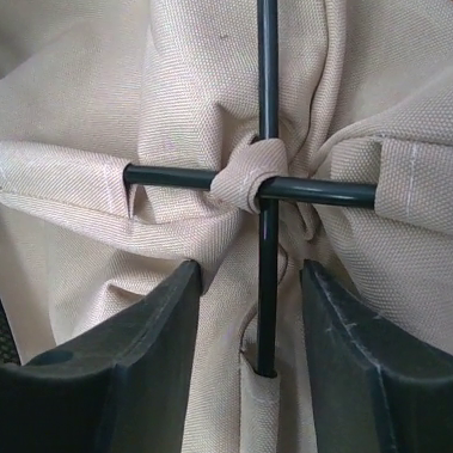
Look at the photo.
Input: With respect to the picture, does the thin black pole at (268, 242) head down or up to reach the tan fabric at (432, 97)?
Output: up
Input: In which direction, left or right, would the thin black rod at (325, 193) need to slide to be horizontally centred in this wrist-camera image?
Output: left
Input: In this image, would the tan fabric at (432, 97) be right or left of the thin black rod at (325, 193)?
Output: right
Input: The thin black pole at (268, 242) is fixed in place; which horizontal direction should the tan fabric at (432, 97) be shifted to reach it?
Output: left
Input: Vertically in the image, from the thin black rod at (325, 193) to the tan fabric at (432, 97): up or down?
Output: up
